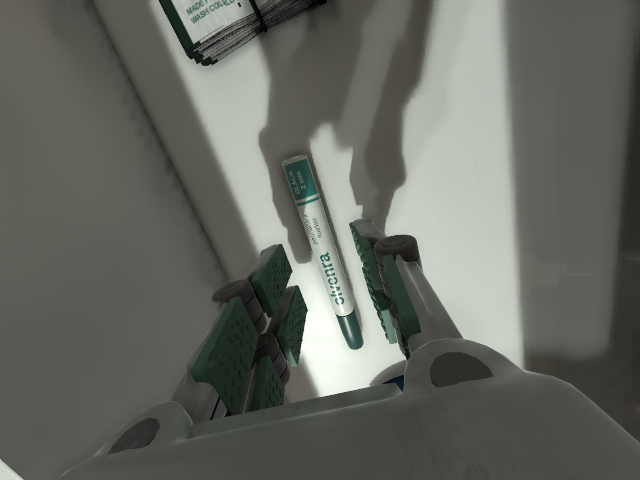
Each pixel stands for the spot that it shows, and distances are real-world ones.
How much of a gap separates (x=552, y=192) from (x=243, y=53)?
0.22 metres

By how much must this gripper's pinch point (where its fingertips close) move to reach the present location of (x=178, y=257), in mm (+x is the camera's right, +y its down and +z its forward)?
(-89, -13, 9)

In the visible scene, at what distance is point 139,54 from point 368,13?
0.445 ft

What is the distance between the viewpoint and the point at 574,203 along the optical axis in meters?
0.15

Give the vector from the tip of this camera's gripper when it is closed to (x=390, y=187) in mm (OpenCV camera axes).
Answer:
(44, -60, 28)

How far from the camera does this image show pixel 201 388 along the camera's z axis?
0.05 m

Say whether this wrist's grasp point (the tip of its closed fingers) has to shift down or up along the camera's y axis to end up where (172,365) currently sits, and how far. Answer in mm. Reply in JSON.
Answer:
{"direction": "down", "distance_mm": 38}

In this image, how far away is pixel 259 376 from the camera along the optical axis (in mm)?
86

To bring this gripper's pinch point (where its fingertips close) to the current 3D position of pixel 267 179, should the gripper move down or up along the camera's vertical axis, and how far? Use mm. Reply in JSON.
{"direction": "up", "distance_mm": 66}

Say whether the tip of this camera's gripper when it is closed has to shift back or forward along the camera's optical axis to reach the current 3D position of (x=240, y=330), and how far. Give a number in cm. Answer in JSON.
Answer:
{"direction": "back", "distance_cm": 4.9}

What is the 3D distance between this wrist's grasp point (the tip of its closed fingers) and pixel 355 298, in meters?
0.07

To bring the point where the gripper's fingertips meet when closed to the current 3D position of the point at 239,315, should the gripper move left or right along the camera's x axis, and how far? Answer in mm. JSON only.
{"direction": "left", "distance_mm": 33}

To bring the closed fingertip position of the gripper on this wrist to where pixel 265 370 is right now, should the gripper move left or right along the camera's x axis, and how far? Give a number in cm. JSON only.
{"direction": "left", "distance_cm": 2.5}

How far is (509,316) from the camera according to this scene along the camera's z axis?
184mm

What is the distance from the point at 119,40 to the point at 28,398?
0.589 feet

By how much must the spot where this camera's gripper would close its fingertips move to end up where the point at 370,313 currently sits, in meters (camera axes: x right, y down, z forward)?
(0.038, 0.037, 0.060)

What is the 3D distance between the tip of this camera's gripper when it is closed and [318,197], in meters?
0.06

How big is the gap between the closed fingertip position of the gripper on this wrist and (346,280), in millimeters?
54

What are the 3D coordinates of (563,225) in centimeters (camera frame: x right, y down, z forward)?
(17.2, -1.0, 15.9)

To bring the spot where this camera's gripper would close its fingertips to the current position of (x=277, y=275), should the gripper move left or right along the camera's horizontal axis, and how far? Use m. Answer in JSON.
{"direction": "left", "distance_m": 0.026}
